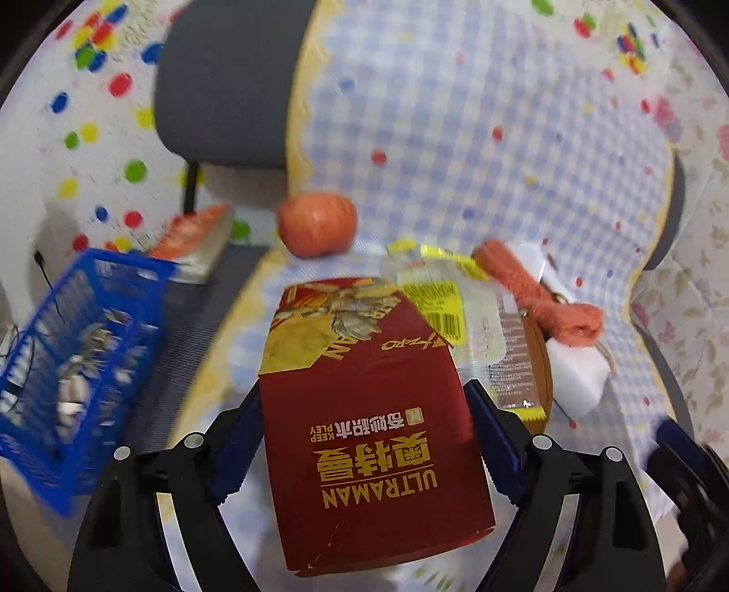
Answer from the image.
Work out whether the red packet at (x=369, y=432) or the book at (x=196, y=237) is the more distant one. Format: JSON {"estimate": "book"}
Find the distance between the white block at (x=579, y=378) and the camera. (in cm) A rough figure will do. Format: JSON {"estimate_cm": 17}
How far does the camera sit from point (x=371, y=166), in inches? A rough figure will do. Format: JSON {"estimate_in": 10}
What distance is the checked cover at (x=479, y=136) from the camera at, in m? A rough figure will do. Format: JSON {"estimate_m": 0.23}
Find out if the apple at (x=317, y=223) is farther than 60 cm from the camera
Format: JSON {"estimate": false}
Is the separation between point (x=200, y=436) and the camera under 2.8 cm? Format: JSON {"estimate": false}
